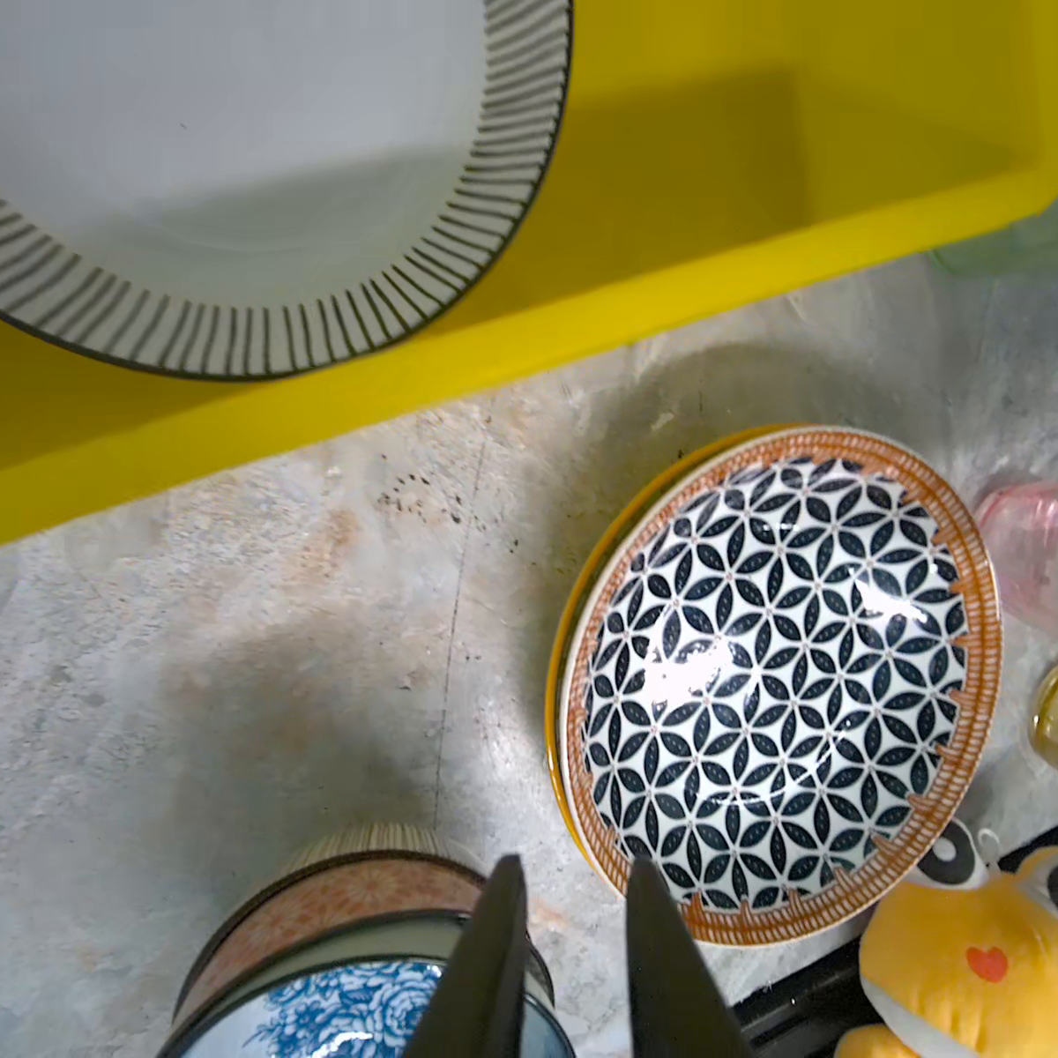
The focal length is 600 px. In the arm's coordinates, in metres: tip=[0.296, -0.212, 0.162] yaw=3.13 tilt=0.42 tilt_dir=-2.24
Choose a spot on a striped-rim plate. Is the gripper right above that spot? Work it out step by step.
Striped-rim plate: at (196, 167)
Going straight down, the gripper lands at: (465, 623)
Offset right in the image ≈ -0.081 m
Offset up in the image ≈ 0.144 m
Image right, in the arm's axes = (cos(yaw), sin(yaw)) = (cos(3.13), sin(3.13)) = (-1.000, 0.012)
Image up, in the arm's axes = (-sin(yaw), cos(yaw)) = (-0.012, -1.000)
Move = offset right · image right + offset up · image up = -0.081 · (-1.000, 0.012) + 0.144 · (-0.012, -1.000) = (0.079, -0.145) m
New position = tip + move = (0.296, -0.212) + (0.079, -0.145) = (0.375, -0.357) m
Distance to move = √(0.079² + (-0.145)²) = 0.165 m
Lined up (within 0.02 m)? 0.165 ≥ 0.02, so no
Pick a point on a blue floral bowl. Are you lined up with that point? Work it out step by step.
Blue floral bowl: at (334, 999)
Going straight down, the gripper lands at: (465, 623)
Offset right in the image ≈ -0.044 m
Offset up in the image ≈ -0.066 m
Image right, in the arm's axes = (cos(yaw), sin(yaw)) = (cos(3.13), sin(3.13)) = (-1.000, 0.012)
Image up, in the arm's axes = (-sin(yaw), cos(yaw)) = (-0.012, -1.000)
Move = offset right · image right + offset up · image up = -0.044 · (-1.000, 0.012) + (-0.066) · (-0.012, -1.000) = (0.045, 0.065) m
New position = tip + move = (0.296, -0.212) + (0.045, 0.065) = (0.341, -0.147) m
Distance to move = √(0.045² + 0.065²) = 0.079 m
Lined up (within 0.02 m)? 0.079 ≥ 0.02, so no
